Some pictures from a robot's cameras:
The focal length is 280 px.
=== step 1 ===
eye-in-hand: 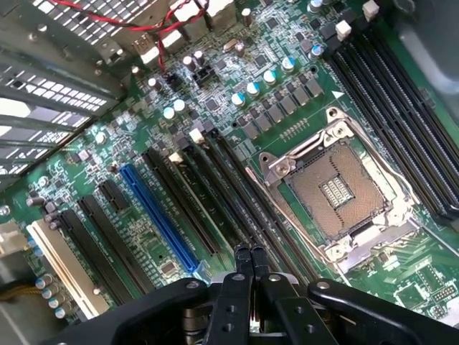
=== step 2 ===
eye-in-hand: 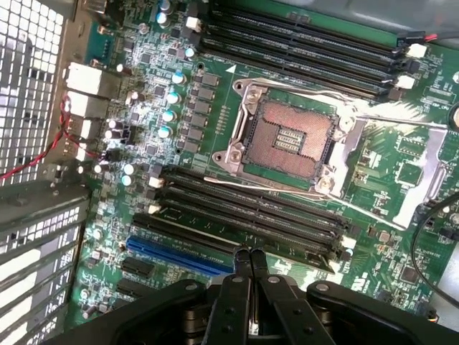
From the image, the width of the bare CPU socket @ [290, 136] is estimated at 58 millimetres.
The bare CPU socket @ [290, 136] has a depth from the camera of 211 millimetres.
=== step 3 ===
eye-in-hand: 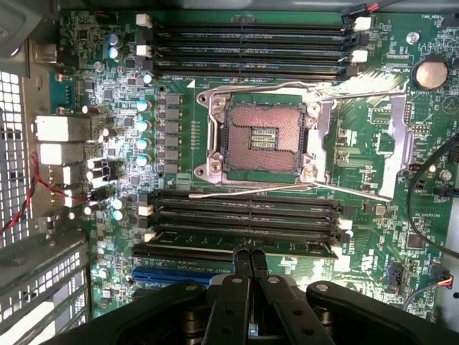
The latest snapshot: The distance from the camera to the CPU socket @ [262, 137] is 212 millimetres.
